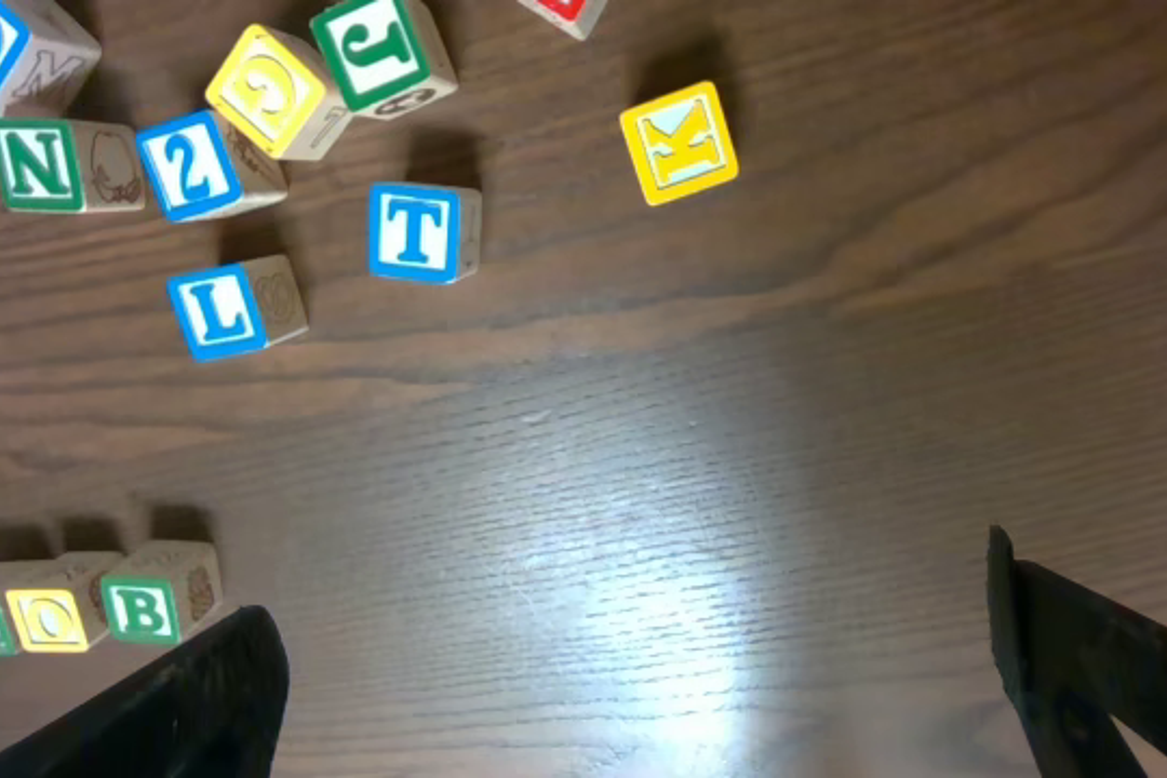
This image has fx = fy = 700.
[INFO] the yellow block at (266, 89) depth estimate: 22.2 centimetres
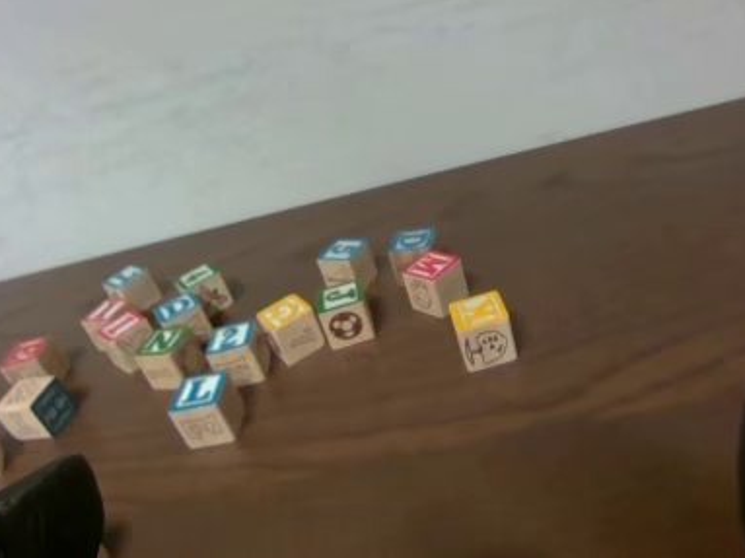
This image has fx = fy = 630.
[INFO] the yellow block at (479, 312) depth estimate: 36.0 centimetres
